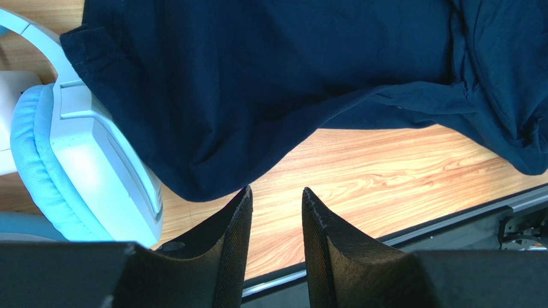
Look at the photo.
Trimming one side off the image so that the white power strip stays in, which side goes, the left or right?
right

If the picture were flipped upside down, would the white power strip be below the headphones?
yes

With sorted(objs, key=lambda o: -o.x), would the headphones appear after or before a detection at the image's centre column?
after

